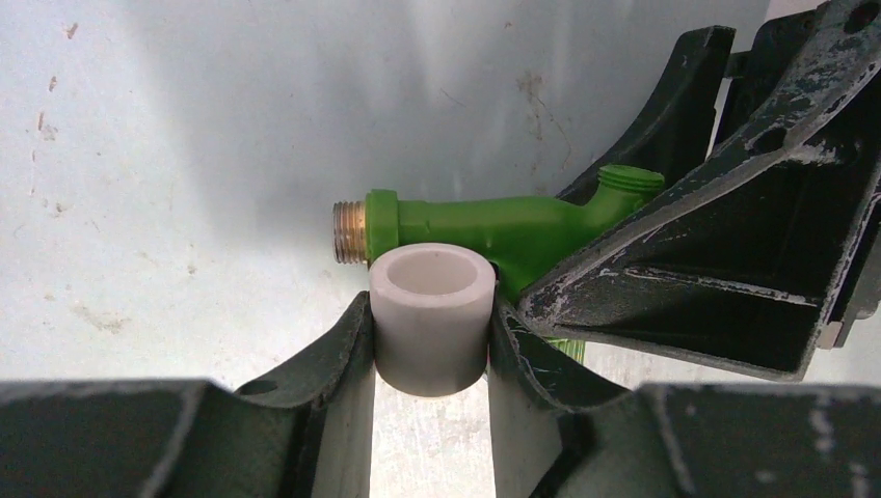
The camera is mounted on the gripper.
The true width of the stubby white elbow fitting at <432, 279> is 3.0 cm.
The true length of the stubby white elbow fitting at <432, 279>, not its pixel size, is 4.3 cm.
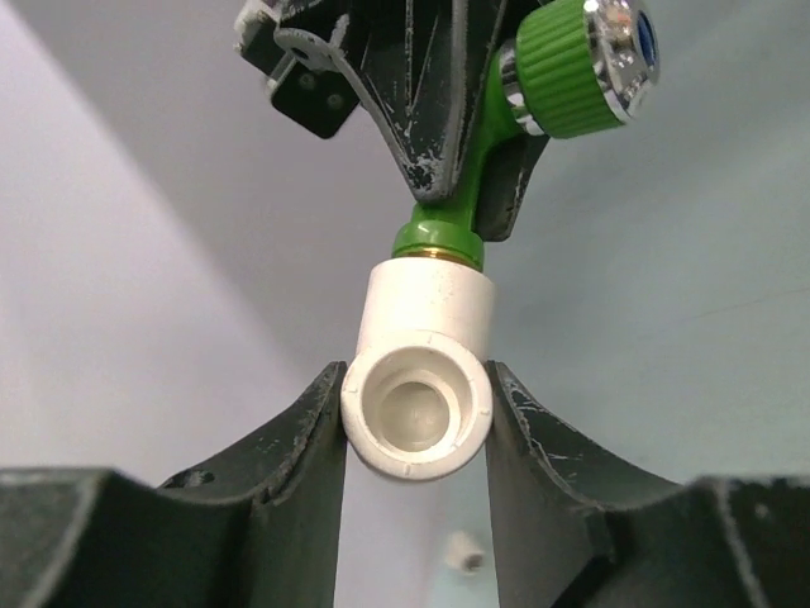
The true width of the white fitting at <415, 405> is 3.0 cm.
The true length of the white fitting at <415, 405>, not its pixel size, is 5.5 cm.
